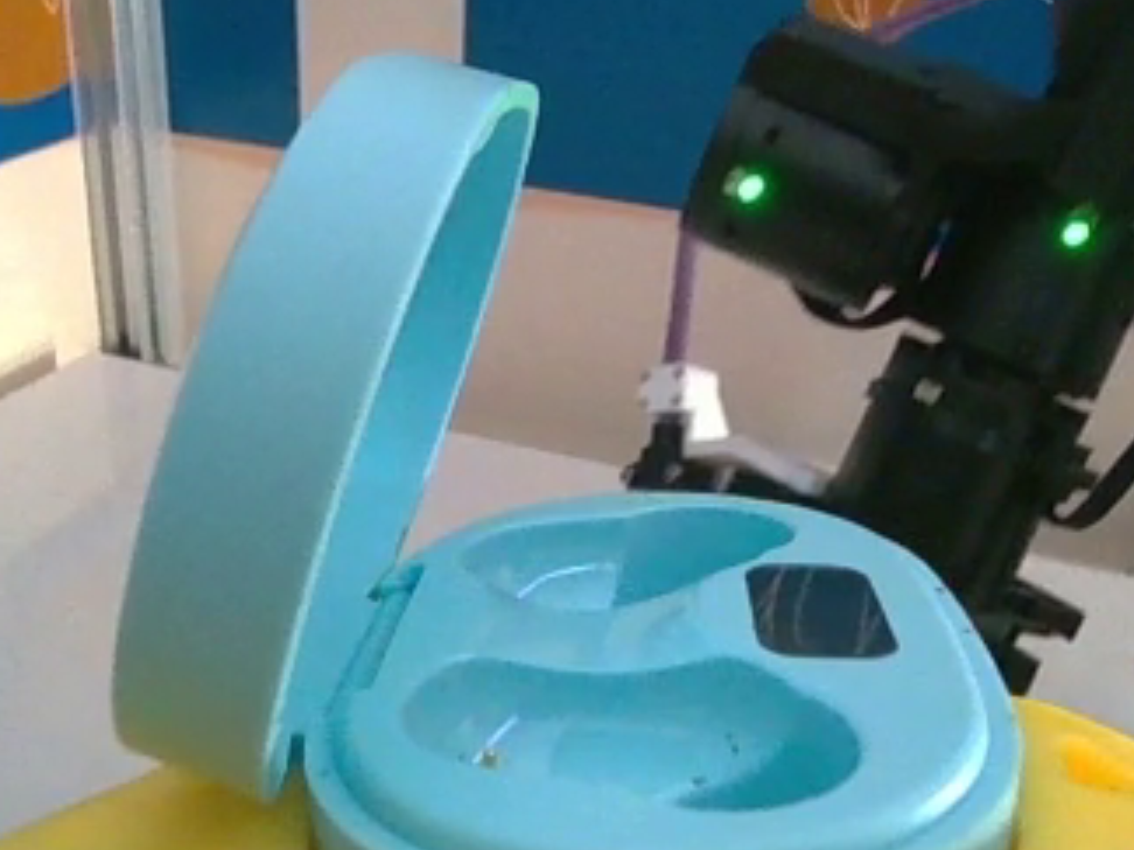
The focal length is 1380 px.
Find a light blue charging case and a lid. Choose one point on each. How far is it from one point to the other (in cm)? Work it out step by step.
Light blue charging case: at (659, 767), depth ≈ 7.6 cm
Lid: at (348, 306), depth ≈ 7.0 cm
Offset across the image ≈ 3.0 cm
Depth offset = 7.6 - 7.0 = 0.6 cm
Distance = √(offset across the image² + depth offset²) = √(3.0² + 0.6²) = 3.1 cm
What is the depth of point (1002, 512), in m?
0.360
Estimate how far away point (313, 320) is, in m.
0.070
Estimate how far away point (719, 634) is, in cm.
8.5
